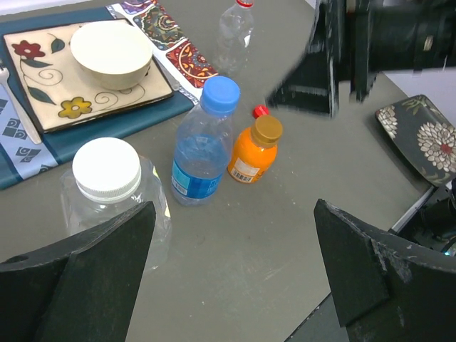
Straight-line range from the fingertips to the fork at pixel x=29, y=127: 401 mm.
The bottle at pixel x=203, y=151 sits 142 mm from the gripper's fingertips.
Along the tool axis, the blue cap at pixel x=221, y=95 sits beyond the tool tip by 117 mm.
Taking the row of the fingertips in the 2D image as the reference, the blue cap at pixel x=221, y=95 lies above it.
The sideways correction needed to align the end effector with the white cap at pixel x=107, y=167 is 78 mm to the left.
